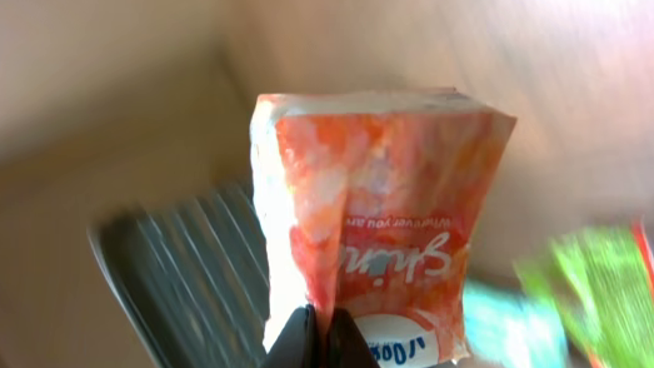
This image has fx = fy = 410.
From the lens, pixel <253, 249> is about 40 centimetres away.
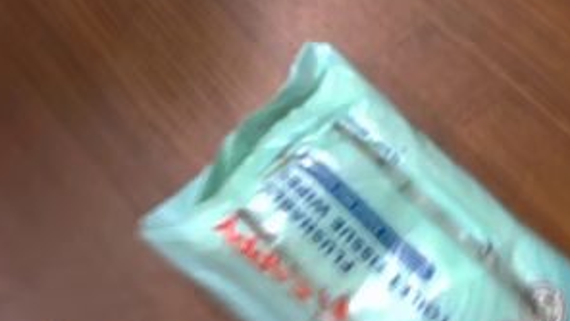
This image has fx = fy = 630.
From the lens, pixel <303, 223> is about 17 centimetres away.
